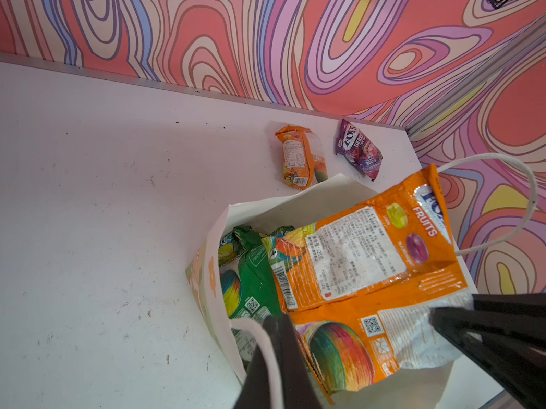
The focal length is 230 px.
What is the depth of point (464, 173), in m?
0.719
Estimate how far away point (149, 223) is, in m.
0.379
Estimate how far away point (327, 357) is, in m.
0.168
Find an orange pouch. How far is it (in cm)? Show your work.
Pixel: (365, 268)
Edge pixels: (283, 310), (456, 259)
Apparent span = √((456 − 283)² + (310 − 259)²) = 180 px
Actual span ≈ 12.3 cm
Depth = focal length × actual span / apparent span = 230 × 12.3 / 180 = 15.7 cm
